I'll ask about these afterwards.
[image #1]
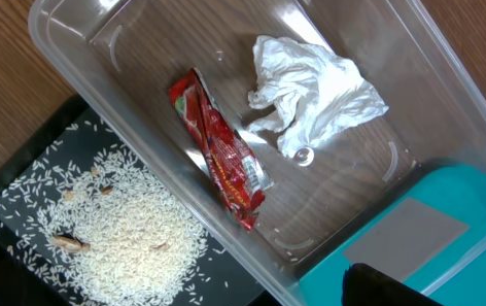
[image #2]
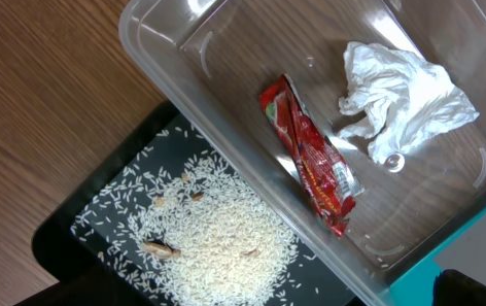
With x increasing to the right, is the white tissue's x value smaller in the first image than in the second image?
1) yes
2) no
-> 1
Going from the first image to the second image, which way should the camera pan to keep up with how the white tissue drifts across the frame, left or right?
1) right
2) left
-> 1
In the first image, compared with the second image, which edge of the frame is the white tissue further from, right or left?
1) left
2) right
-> 2
